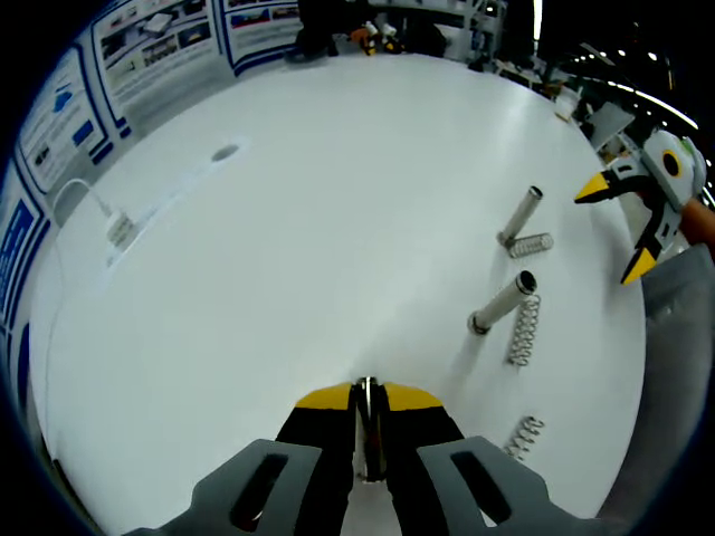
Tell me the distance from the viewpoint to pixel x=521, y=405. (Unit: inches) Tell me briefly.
Pixel x=521, y=405 is at a depth of 4.3 in.
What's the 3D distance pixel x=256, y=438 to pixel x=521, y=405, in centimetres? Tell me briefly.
The vector from pixel x=256, y=438 to pixel x=521, y=405 has a length of 16.3 cm.
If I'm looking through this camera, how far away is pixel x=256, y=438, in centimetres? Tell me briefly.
In this image, the depth of pixel x=256, y=438 is roughly 10.2 cm.
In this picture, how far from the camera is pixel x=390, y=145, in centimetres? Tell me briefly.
Measured from the camera, pixel x=390, y=145 is 24.4 cm away.
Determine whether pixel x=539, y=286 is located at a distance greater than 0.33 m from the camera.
no
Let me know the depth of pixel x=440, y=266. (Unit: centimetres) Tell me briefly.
Pixel x=440, y=266 has a depth from the camera of 16.0 cm.
